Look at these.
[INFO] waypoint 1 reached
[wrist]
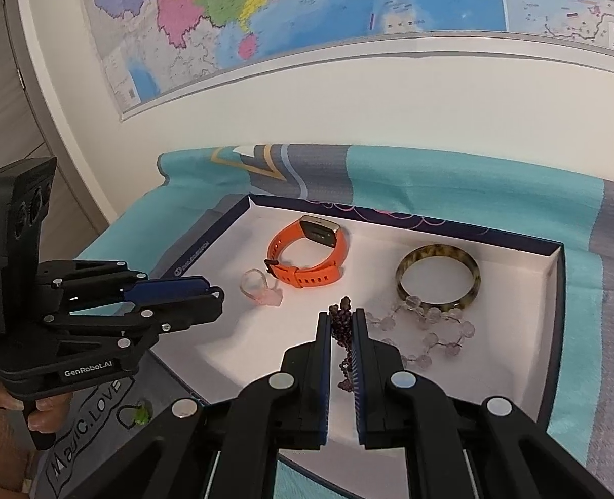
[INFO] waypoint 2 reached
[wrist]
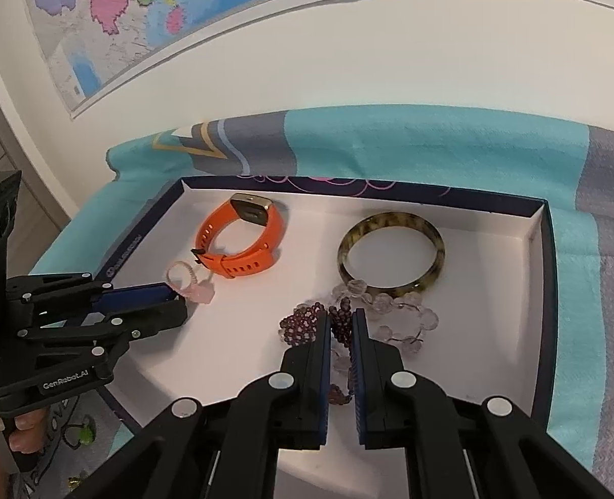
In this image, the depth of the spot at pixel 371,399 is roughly 2.8 inches.
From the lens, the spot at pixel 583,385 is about 3.5 inches away.
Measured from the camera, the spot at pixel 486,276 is 5.7 inches away.
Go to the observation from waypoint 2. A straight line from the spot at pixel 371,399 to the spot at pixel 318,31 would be 9.9 inches long.
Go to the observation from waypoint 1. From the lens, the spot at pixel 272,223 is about 12.5 inches away.
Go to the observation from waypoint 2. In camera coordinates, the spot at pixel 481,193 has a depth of 5.9 inches.
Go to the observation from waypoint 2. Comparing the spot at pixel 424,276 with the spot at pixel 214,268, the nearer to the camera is the spot at pixel 424,276.
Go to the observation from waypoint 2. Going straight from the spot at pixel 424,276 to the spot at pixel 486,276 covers 1.4 inches.
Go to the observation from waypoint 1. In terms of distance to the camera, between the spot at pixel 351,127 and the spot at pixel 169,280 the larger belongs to the spot at pixel 351,127.
